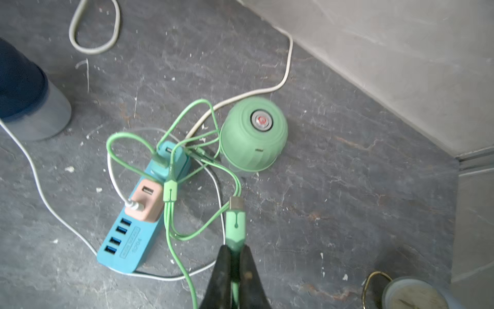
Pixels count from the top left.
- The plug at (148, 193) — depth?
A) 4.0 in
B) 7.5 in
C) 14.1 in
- B) 7.5 in
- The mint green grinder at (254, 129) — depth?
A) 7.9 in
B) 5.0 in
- A) 7.9 in
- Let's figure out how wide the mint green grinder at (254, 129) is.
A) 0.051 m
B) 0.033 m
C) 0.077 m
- C) 0.077 m
